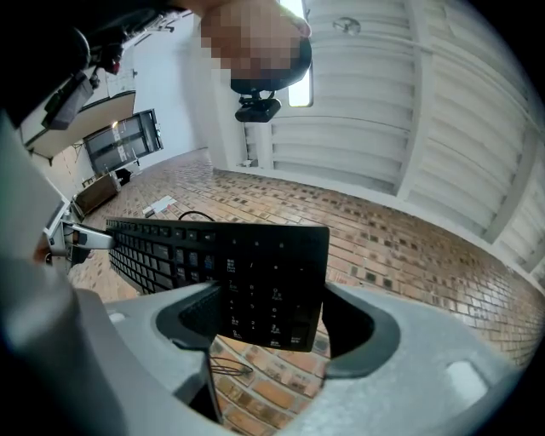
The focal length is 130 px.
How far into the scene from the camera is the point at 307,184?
3.630ft

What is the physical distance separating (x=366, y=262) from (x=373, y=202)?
24.34 inches

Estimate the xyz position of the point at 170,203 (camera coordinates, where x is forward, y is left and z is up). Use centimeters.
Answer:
(97.5, 92.5, 14.5)

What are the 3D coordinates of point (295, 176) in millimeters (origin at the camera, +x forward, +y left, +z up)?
(1268, -227, 443)

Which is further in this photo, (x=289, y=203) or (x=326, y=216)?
(x=289, y=203)

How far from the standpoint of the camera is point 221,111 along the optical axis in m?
1.217

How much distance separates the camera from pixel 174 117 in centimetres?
353.3

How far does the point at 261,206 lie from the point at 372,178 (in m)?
1.199

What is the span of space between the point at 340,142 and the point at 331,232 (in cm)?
105.9

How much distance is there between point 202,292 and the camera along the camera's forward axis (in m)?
0.076

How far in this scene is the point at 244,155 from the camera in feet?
5.851

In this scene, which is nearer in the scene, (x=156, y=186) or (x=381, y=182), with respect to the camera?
(x=381, y=182)

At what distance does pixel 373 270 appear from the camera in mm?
439

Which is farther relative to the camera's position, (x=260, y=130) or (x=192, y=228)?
(x=260, y=130)

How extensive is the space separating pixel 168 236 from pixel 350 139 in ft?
4.984

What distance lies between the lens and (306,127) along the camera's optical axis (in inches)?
47.59

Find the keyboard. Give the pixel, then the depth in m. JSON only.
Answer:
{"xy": [273, 280], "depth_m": 0.095}

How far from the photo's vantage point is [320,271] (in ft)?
0.302
